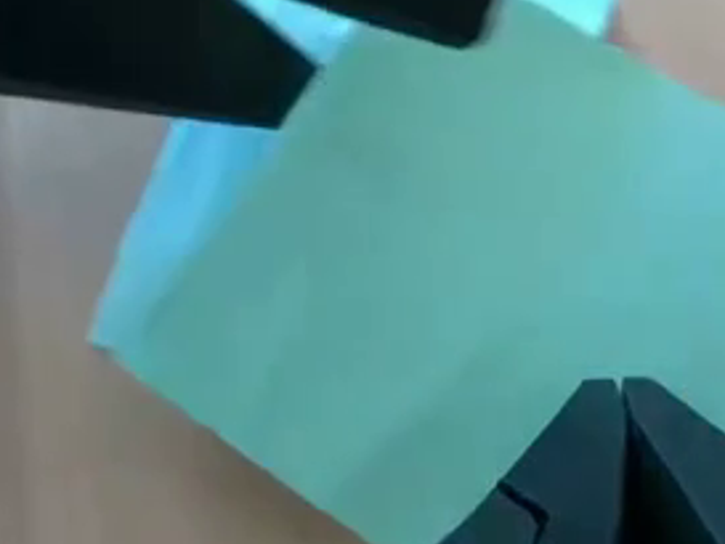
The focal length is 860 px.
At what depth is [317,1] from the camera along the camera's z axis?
0.10 metres

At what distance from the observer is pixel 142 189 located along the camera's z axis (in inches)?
6.77

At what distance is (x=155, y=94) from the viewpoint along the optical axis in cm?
15.4

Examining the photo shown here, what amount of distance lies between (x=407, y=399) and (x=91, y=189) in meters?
0.09

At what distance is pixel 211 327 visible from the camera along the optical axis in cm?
14.2

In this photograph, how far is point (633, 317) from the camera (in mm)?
120

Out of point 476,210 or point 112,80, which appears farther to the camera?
point 112,80

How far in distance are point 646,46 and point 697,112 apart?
0.77 inches

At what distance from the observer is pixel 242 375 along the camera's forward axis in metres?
0.14

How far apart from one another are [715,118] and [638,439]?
66 millimetres

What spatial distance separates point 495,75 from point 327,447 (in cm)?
6.5

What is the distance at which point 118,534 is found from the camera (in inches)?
5.86

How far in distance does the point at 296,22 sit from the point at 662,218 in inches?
3.19

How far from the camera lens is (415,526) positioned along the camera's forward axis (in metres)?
0.12

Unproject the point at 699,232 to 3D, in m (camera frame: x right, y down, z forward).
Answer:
(0.050, -0.006, 0.121)

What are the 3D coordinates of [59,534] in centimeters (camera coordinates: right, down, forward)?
(-4.9, 4.4, 15.4)

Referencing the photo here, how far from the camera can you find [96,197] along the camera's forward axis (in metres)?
0.18

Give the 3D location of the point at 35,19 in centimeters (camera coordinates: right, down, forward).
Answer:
(-5.0, -4.0, 14.7)

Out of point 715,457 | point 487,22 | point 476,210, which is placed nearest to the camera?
point 715,457

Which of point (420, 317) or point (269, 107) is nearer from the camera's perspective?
point (420, 317)

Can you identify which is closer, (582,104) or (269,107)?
(582,104)

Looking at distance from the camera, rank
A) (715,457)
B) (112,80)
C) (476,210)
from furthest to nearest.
1. (112,80)
2. (476,210)
3. (715,457)
